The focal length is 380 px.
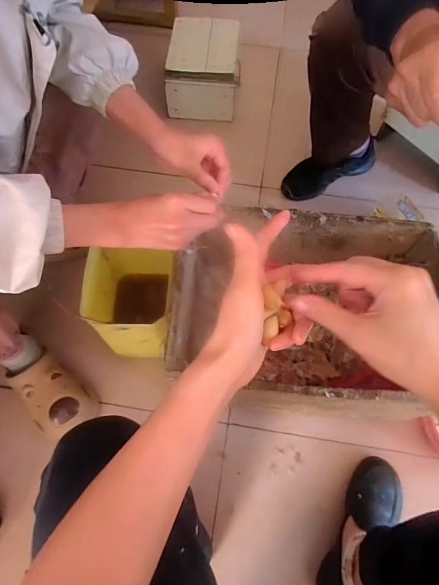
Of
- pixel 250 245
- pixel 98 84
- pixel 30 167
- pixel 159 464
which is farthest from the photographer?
pixel 30 167

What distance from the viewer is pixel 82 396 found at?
70.8 cm

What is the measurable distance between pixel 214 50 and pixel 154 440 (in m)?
1.069

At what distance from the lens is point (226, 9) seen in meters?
1.309

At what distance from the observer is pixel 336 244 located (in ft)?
2.380

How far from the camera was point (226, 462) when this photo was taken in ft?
2.310

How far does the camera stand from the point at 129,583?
0.759ft

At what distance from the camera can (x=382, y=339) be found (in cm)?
25.8

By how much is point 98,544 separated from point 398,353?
22.5 cm

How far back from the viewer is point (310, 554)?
64.5cm

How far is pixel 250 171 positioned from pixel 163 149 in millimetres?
613

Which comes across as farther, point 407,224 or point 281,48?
point 281,48

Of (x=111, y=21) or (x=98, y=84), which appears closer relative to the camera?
(x=98, y=84)

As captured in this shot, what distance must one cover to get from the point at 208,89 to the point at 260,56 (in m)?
0.372

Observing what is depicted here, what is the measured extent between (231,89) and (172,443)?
38.80 inches

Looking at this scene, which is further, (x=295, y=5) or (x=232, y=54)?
(x=295, y=5)

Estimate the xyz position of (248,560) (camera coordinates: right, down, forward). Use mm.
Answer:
(48, 453, 636)

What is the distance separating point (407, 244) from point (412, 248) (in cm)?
1.2

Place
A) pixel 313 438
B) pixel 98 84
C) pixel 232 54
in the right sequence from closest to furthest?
pixel 98 84
pixel 313 438
pixel 232 54

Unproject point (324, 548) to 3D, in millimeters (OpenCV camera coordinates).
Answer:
(180, 440, 648)

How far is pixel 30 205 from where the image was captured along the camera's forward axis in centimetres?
34.0

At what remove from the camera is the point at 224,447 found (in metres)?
0.715

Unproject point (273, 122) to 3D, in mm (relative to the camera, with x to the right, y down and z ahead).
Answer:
(158, -496, 1098)
